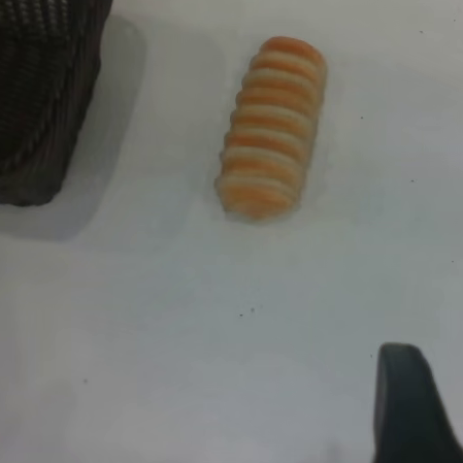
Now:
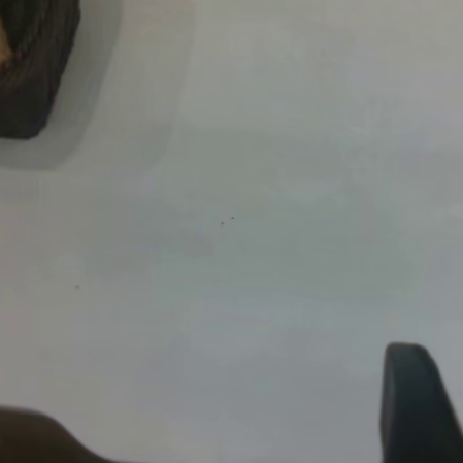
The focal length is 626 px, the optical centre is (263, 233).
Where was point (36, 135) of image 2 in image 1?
[49, 201]
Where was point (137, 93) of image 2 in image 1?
[157, 156]
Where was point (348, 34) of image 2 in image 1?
[388, 98]
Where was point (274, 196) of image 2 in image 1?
[296, 286]
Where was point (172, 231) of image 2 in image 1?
[185, 320]
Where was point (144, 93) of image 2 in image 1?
[165, 157]
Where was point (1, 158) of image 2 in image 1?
[11, 225]
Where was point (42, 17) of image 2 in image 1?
[57, 96]
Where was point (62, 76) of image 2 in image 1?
[79, 133]
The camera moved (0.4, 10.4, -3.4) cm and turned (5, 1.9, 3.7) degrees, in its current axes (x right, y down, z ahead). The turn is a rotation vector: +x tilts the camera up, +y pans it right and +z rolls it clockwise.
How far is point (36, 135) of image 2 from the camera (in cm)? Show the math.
Same point in image 1: (49, 201)
Lens distortion: small
Corrected for the turn = (49, 201) rotated by (-5, -1.9, -3.7) degrees = (26, 270)
Parallax in y = 270 − 135 = 135 px
Pixels from centre = 270 − 233 = 37 px
Depth = (focal length × move down − pixels from centre × move ahead) / parallax = (626 × 10.4 − 37 × (-3.4)) / 135 = (6510.4 − (-125.8)) / 135 = 6636.2 / 135 = 49.2 cm
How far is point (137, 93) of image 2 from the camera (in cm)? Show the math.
Same point in image 1: (157, 156)
Lens distortion: small
Corrected for the turn = (157, 156) rotated by (-5, -1.9, -3.7) degrees = (133, 218)
Parallax in y = 218 − 93 = 125 px
Pixels from centre = 218 − 233 = -15 px
Depth = (focal length × move down − pixels from centre × move ahead) / parallax = (626 × 10.4 − (-15) × (-3.4)) / 125 = (6510.4 − 51) / 125 = 6459.4 / 125 = 51.7 cm
